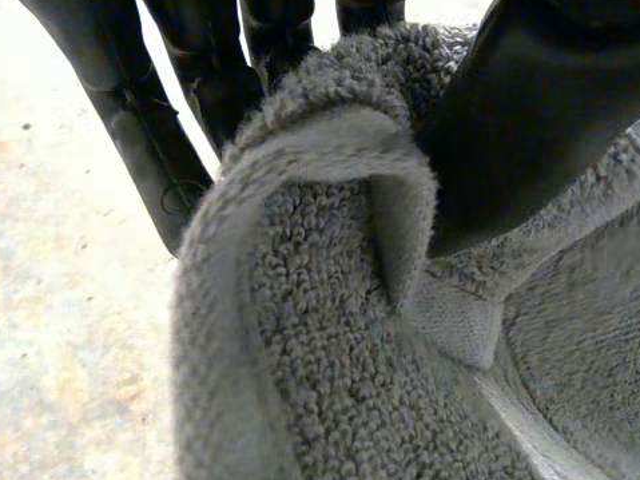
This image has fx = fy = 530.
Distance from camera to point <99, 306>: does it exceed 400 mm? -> Yes
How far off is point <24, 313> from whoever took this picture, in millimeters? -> About 578 mm from the camera.
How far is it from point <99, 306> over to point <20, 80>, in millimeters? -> Around 293 mm.
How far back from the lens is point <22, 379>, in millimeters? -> About 558 mm.
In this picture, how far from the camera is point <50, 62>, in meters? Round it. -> About 0.66 m.
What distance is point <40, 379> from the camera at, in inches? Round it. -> I'd say 22 in.
